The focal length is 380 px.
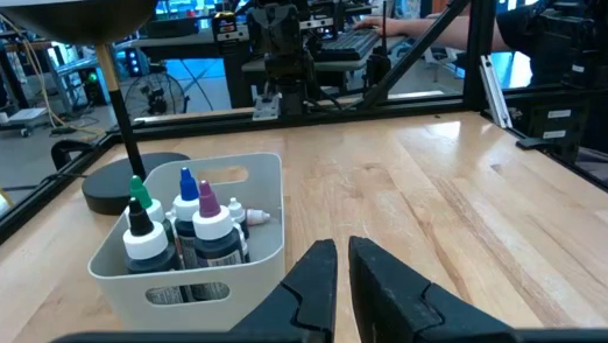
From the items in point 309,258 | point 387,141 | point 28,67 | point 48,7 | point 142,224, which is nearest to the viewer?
point 309,258

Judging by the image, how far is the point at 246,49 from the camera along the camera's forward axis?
3.653ft

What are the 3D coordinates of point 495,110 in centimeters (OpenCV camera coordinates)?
(34.9, -11.1, 68.7)

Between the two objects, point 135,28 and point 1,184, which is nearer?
point 135,28

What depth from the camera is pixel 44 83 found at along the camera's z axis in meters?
4.14

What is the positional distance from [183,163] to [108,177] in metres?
0.19

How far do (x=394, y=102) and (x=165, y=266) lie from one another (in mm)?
644

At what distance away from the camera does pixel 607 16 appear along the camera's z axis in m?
0.68

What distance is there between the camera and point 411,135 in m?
0.66

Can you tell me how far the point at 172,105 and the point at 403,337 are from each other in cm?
354.1

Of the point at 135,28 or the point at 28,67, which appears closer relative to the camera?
the point at 135,28

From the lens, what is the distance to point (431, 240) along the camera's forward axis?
0.39m

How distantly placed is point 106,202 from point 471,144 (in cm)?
54.3

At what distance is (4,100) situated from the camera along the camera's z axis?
3875 millimetres

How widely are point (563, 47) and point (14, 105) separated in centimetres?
479.3

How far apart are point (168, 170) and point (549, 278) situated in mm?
382

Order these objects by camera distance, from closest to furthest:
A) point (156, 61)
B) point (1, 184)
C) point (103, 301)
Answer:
point (103, 301) → point (156, 61) → point (1, 184)

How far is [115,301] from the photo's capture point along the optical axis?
0.849 feet

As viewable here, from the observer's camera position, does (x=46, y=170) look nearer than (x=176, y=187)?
No

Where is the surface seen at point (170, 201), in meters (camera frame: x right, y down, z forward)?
(-0.140, 0.031, 0.394)

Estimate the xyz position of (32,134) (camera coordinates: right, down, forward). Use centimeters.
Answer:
(-267.8, -36.1, 368.3)

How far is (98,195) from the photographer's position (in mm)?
486

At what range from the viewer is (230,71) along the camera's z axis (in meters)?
1.15
